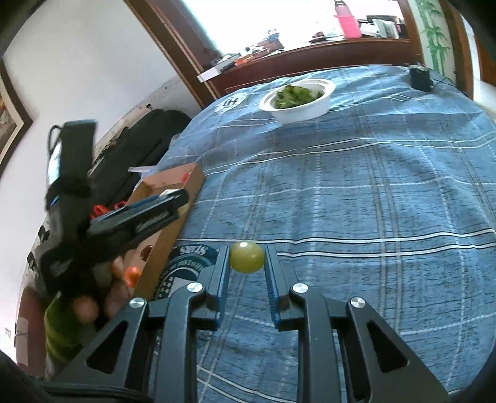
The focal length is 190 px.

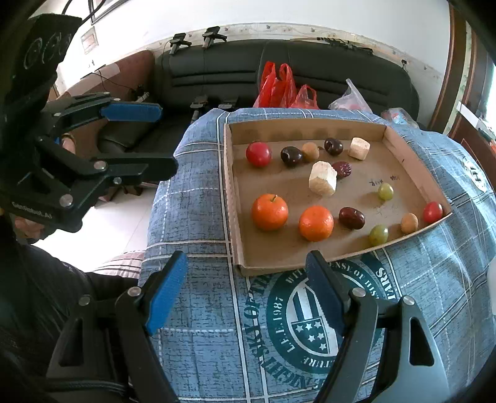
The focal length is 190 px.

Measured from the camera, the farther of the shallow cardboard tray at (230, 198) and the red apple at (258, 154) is the red apple.
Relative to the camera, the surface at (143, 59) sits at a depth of thirty-eight inches.
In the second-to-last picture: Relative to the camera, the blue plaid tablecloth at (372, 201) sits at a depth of seven inches.
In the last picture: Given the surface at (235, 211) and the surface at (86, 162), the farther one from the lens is the surface at (235, 211).
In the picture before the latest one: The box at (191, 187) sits twelve inches from the camera.
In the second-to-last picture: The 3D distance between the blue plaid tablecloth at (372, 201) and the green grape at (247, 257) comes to six inches.
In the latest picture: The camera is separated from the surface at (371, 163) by nine inches.
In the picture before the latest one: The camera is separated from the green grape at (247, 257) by four inches.
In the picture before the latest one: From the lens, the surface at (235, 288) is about seven inches away.
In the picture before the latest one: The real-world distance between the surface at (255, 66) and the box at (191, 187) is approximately thirty-one inches.
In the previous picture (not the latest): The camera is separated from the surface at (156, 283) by nine inches.
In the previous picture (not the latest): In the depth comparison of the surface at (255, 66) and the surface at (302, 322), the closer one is the surface at (302, 322).
